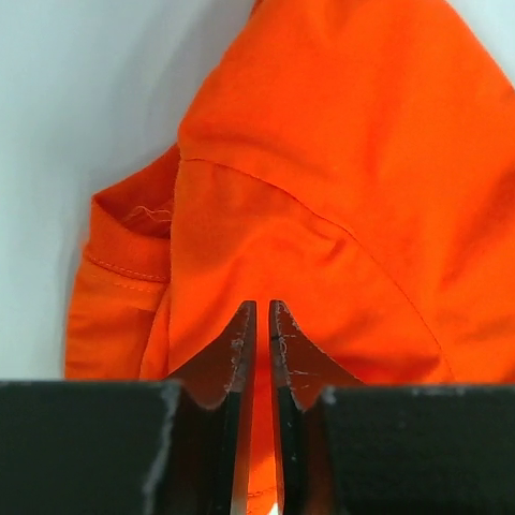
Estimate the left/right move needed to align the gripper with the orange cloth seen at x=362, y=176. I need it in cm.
Right: 4.4cm.

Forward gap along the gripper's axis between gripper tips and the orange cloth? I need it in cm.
Around 6.5cm.

